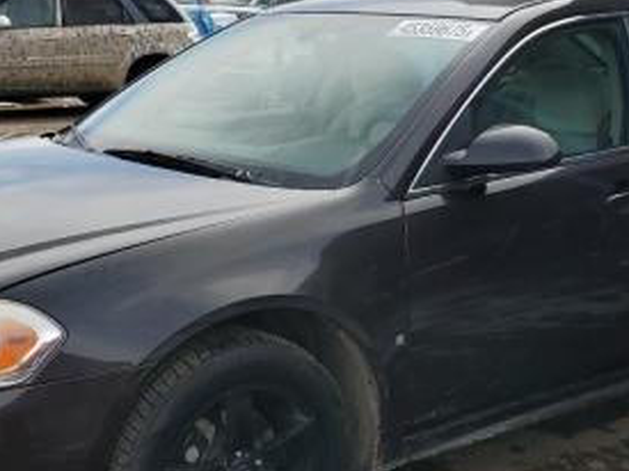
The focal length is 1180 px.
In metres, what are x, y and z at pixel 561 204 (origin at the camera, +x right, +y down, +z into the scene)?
(0.75, -0.09, 3.61)

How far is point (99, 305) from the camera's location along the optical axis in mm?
2687

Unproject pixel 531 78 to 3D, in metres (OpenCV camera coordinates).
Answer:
(0.67, -0.48, 3.72)

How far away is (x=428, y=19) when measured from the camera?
12.6 feet

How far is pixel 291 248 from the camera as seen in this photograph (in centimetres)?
300

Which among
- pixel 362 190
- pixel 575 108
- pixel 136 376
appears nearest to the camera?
pixel 136 376

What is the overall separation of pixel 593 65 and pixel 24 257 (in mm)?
2071

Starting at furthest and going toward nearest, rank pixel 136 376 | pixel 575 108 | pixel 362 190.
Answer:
1. pixel 575 108
2. pixel 362 190
3. pixel 136 376

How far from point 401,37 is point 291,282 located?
45.4 inches

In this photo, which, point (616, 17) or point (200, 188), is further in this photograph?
point (616, 17)

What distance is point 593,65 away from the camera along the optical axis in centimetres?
394

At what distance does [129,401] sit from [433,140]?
3.91ft

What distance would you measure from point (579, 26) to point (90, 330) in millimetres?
2042

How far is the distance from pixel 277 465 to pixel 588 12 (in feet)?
6.15

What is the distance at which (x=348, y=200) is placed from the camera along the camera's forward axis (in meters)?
3.17

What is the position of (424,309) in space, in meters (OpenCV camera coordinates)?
(0.30, 0.21, 3.26)

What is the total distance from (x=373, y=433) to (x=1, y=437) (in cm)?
109

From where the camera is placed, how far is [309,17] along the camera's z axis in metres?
4.19

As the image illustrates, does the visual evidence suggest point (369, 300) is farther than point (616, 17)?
No

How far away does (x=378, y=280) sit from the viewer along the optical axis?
10.4ft

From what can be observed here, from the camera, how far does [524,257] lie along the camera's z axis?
3497mm

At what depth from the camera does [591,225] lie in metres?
3.69

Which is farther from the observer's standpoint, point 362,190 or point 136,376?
point 362,190
